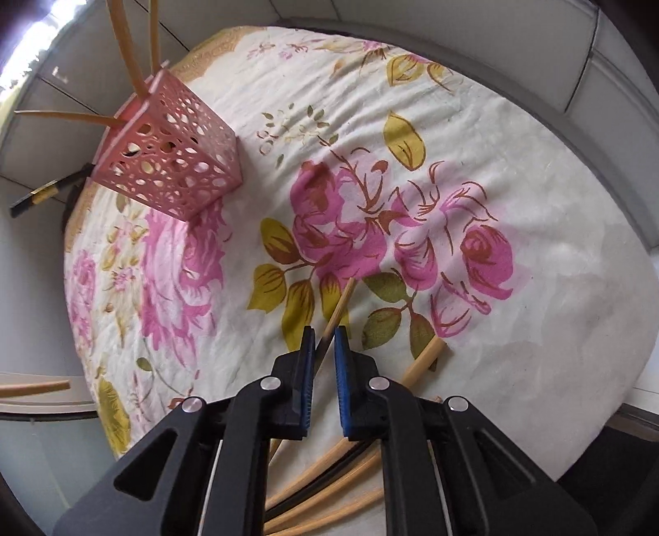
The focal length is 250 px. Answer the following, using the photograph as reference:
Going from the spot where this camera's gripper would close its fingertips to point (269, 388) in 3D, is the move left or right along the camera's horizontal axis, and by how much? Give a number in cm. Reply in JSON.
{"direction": "left", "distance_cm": 1.9}

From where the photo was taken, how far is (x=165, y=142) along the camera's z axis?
11.6 centimetres

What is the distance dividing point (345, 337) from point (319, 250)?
0.161ft

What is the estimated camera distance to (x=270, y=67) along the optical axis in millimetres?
194

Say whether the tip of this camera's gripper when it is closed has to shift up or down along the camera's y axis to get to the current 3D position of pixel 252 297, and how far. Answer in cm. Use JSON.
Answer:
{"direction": "up", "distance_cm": 2.2}

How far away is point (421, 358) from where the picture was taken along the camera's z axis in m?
0.104

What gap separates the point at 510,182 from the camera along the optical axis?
105mm

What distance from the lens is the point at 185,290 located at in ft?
0.545

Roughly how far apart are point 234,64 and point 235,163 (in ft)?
0.642

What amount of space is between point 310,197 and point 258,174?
48mm

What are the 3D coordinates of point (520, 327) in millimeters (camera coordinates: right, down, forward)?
(93, 26, 93)

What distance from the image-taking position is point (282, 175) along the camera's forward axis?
155mm

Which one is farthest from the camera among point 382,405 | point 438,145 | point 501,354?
point 438,145

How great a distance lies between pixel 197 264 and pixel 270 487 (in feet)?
0.527

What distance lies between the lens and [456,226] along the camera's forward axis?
0.113 meters

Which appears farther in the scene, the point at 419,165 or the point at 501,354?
the point at 419,165

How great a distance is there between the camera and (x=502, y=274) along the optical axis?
101 millimetres

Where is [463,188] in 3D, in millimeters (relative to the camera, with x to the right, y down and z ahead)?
(73, -44, 114)

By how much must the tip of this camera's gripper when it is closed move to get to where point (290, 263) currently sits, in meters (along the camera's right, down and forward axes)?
(-0.021, -0.042, 0.011)

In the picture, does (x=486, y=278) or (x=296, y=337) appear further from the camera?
(x=296, y=337)

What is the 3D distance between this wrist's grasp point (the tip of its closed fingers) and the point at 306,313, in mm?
19

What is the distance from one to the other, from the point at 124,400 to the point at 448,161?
0.344 m

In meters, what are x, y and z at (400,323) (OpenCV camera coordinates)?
(0.035, 0.023, 0.115)

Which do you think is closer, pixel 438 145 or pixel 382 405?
pixel 382 405

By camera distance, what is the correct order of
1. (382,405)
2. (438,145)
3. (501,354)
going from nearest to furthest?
(382,405), (501,354), (438,145)

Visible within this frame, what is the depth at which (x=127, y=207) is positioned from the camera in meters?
0.230

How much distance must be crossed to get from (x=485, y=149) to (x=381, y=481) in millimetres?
191
